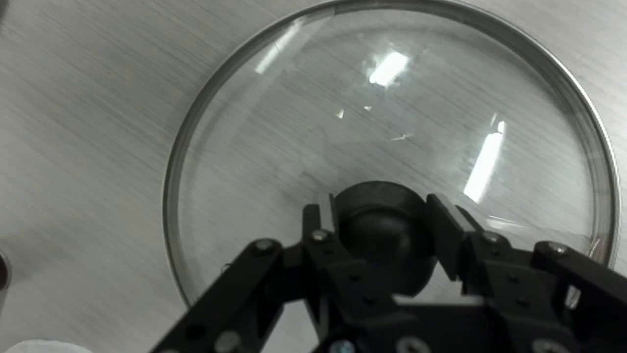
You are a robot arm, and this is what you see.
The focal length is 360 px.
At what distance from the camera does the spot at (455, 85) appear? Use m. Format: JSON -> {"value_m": 0.205}
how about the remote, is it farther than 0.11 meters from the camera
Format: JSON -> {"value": null}
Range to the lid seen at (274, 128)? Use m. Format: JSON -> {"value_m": 0.228}
